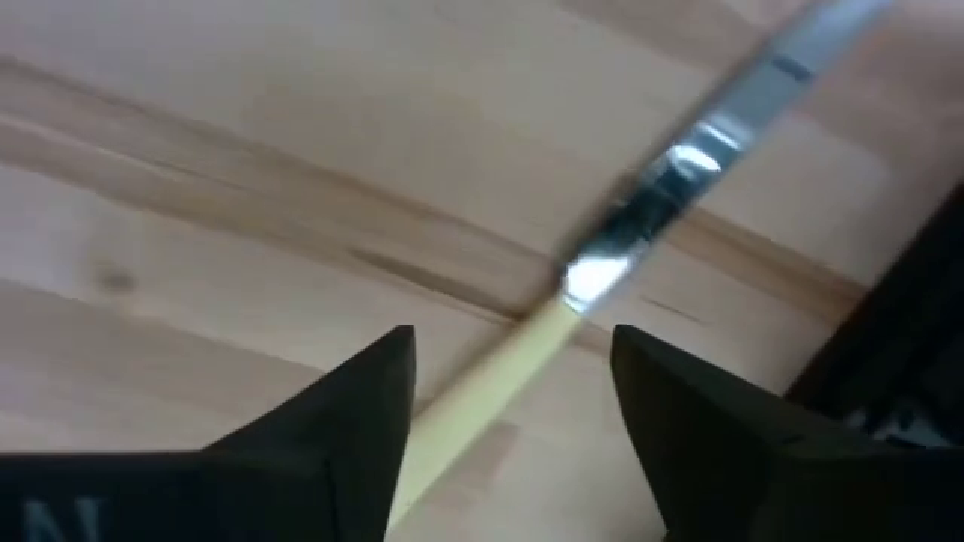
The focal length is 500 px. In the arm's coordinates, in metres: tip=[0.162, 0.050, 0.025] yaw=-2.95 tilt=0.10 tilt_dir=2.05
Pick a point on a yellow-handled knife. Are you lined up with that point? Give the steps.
Yellow-handled knife: at (604, 286)
Where the gripper would land: (510, 275)
Gap right in the image ≈ 0.027 m
Gap up in the image ≈ -0.003 m
Image right, in the arm's axes = (cos(yaw), sin(yaw)) = (cos(-2.95), sin(-2.95)) = (-0.982, -0.190)
Image up, in the arm's axes = (-sin(yaw), cos(yaw)) = (0.190, -0.982)
Move = gap right × image right + gap up × image up = 0.027 × (-0.982, -0.190) + (-0.003) × (0.190, -0.982) = (-0.027, -0.002) m
Goal = tip + move = (0.162, 0.050) + (-0.027, -0.002) = (0.135, 0.048) m
Length of the move = √((-0.027)² + (-0.002)²) = 0.027 m
Lined up (within 0.02 m)? 0.027 ≥ 0.02, so no
